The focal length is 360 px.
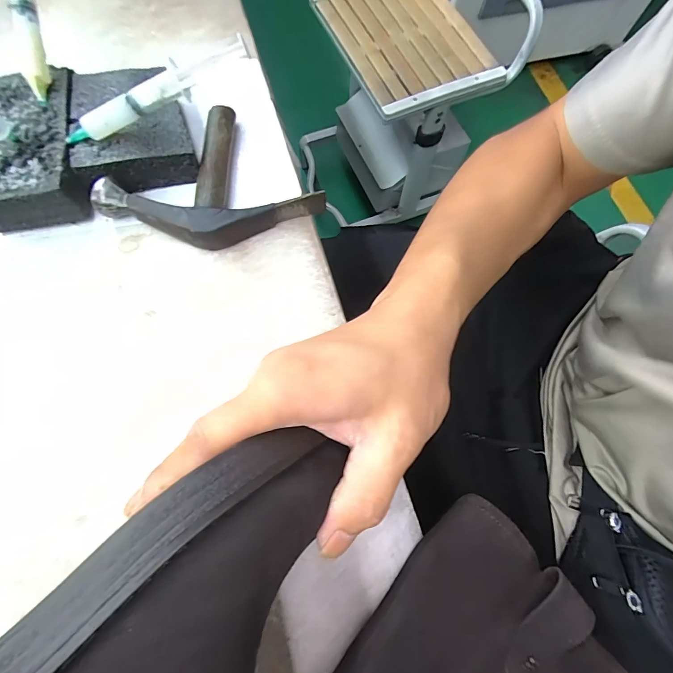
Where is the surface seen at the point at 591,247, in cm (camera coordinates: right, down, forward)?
(29.8, -10.3, 41.4)

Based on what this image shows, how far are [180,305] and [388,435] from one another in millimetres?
189

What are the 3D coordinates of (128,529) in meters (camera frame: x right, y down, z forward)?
(-0.073, 0.068, 0.124)

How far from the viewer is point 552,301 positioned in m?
0.394

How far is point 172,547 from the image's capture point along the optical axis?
4.81 inches

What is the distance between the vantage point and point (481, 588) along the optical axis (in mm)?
207

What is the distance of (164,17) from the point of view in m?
0.356

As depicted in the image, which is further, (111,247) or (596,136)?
(111,247)

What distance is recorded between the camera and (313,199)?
279 mm

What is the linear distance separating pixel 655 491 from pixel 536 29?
83.4cm

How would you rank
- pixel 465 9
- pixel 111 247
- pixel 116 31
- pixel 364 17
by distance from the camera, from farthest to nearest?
pixel 465 9
pixel 364 17
pixel 116 31
pixel 111 247

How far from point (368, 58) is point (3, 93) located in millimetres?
666

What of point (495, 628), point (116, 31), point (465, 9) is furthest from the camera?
point (465, 9)

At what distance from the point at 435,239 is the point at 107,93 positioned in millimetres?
287

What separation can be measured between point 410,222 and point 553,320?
0.774 m

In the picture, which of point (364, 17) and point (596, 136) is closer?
point (596, 136)

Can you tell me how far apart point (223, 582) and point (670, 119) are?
0.339 metres

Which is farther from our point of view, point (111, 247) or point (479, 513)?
point (111, 247)

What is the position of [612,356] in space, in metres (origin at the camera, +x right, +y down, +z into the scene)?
(0.188, 0.014, 0.242)

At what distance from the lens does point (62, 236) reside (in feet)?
0.922

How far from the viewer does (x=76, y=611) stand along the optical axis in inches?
4.38

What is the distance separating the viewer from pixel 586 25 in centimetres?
123.0

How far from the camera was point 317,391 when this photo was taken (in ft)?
0.496
